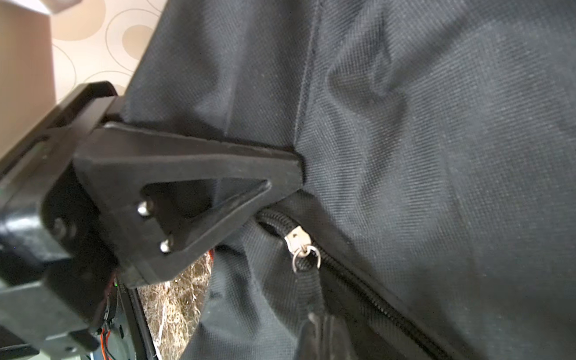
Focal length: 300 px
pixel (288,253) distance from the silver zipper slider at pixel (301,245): 8mm
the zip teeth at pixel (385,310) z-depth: 116mm
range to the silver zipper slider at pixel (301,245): 133mm
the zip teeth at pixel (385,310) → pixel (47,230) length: 115mm
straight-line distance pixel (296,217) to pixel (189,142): 56mm
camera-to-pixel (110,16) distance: 494mm
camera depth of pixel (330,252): 131mm
